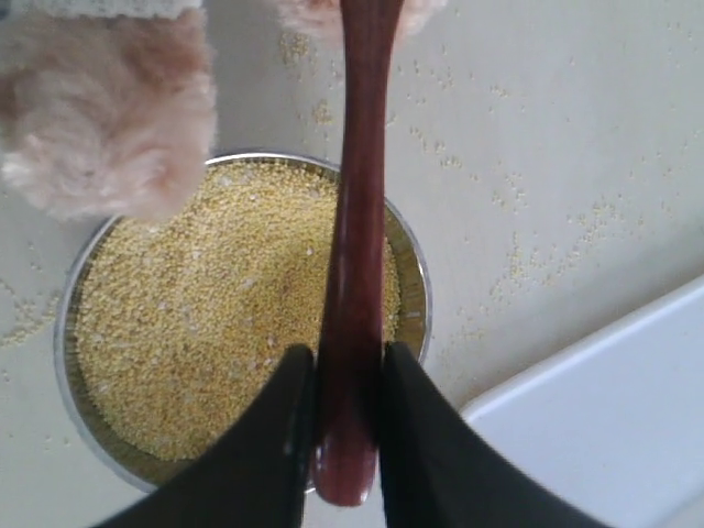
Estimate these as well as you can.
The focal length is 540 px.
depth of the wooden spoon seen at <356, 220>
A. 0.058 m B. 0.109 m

B

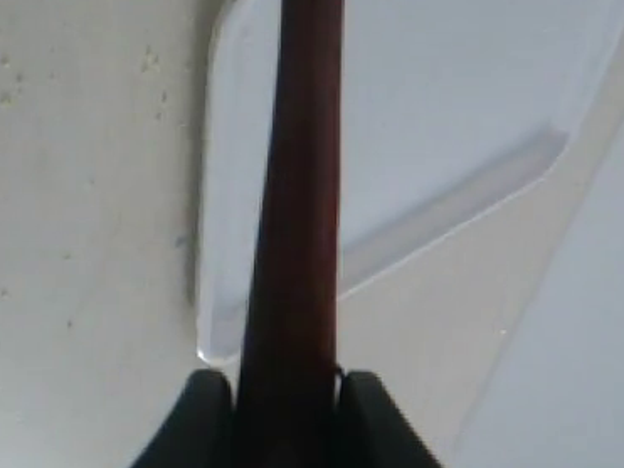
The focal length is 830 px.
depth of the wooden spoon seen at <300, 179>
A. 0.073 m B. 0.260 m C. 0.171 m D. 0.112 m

D

